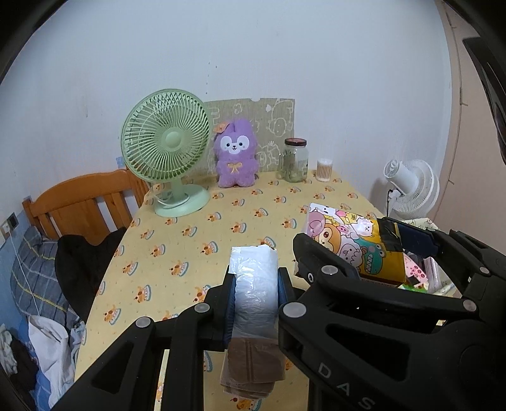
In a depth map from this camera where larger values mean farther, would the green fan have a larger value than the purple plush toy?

no

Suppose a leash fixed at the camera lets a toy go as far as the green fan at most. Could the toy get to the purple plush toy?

no

